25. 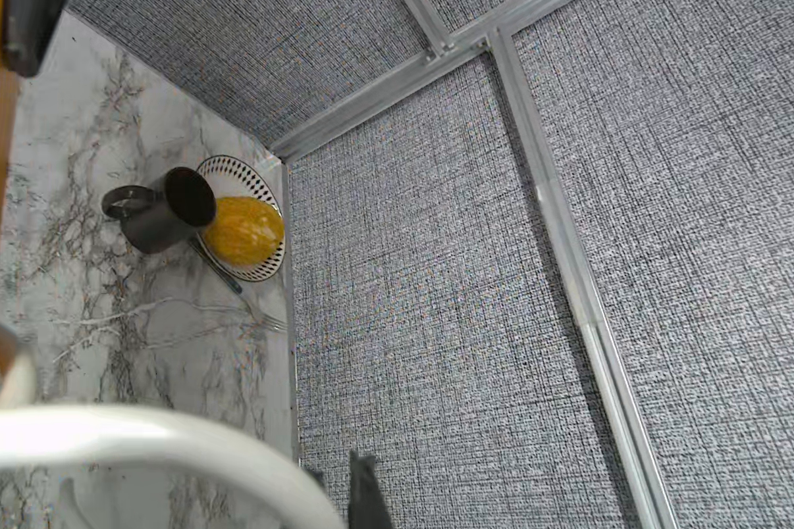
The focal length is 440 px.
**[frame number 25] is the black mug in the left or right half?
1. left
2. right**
1

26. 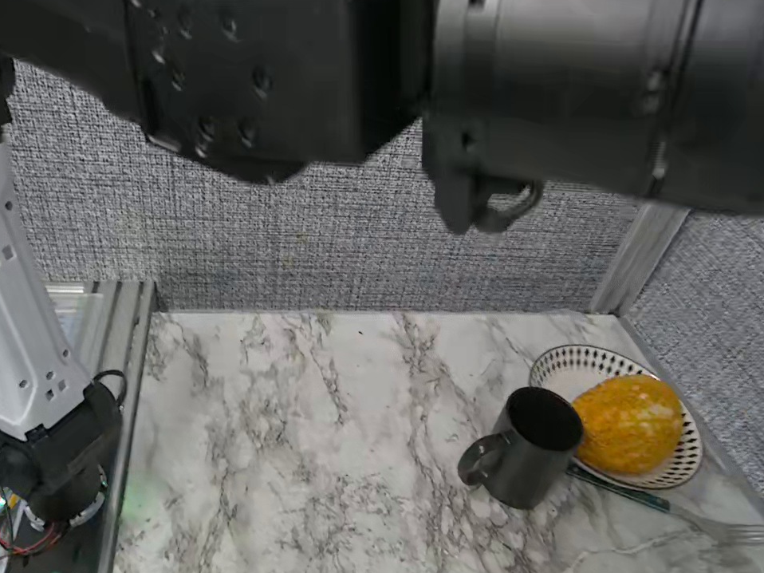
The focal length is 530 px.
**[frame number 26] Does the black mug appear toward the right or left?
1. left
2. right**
2

